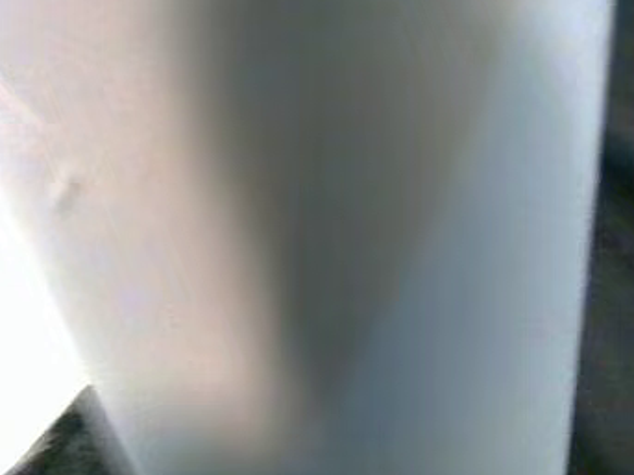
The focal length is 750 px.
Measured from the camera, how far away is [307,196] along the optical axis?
6.3 cm

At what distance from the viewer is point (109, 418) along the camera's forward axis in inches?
2.87

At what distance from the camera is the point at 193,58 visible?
2.47 inches

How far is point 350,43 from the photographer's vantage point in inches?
2.42

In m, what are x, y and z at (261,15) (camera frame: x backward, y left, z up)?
(-0.061, 0.004, 0.018)

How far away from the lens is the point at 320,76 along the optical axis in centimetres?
6.1

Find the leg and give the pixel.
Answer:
(363, 198)

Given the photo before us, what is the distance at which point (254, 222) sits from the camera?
0.063 meters

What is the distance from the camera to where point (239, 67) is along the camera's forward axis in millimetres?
62

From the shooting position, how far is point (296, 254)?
6.3 centimetres
